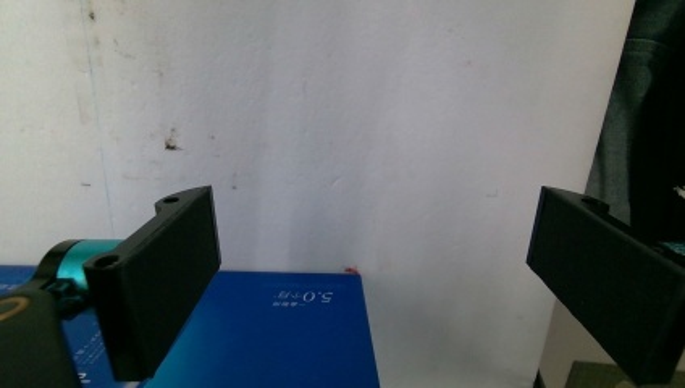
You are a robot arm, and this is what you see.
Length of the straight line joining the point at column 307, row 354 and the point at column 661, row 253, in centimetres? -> Approx. 13.5cm.
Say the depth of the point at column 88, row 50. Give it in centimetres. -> Approx. 18.8cm.
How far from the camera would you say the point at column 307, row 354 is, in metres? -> Approx. 0.158m.
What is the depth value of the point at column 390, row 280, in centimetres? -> Approx. 23.6cm.
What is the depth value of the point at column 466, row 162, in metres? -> Approx. 0.215m.
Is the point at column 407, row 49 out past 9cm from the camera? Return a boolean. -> True
